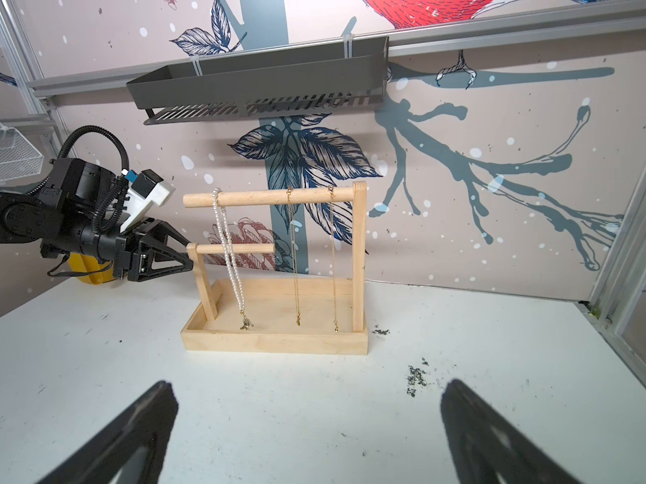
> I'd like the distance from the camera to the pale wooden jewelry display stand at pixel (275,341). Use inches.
about 17.0 inches
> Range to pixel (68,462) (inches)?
about 2.3 inches
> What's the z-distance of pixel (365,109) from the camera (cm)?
about 50.6 centimeters
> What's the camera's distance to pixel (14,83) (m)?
about 0.575 meters
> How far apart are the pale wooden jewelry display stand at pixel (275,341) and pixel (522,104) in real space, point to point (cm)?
about 52.9 centimeters
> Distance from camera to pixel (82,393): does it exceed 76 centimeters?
no
